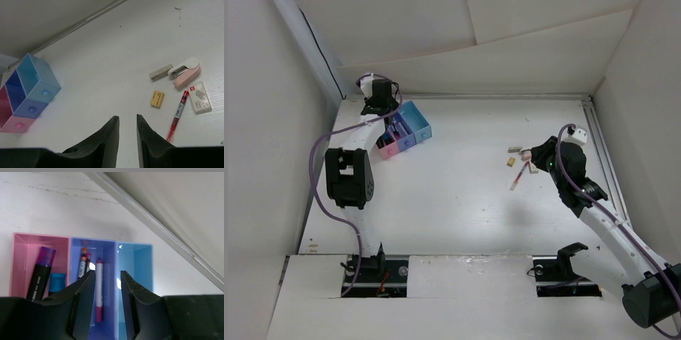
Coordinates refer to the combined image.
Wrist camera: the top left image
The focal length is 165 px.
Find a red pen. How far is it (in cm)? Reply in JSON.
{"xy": [178, 115], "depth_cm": 32.8}
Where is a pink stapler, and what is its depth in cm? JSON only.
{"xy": [185, 71], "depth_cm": 32.7}
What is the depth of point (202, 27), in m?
0.360
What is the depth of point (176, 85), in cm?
33.3
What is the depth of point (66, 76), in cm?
54.2
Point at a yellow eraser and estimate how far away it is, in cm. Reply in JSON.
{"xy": [157, 98], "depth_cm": 35.3}
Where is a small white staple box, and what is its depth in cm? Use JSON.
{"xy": [201, 102], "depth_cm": 30.7}
